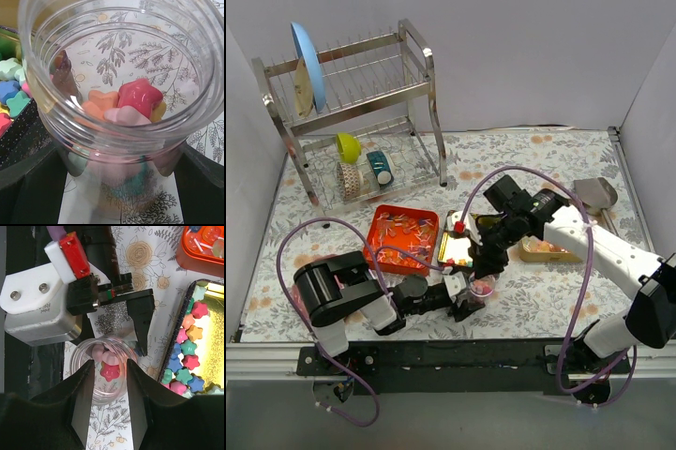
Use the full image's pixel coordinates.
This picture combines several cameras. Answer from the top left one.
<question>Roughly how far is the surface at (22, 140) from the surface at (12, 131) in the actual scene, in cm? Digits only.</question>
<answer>1.1</answer>
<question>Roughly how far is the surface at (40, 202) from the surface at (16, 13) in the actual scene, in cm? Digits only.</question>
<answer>22.3</answer>
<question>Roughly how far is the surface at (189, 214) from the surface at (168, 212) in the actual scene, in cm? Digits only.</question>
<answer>5.7</answer>
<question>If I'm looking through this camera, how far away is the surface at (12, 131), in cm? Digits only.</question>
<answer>14.6</answer>
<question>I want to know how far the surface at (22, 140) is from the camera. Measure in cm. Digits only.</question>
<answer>15.5</answer>
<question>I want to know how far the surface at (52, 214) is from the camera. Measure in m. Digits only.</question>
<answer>0.113</answer>
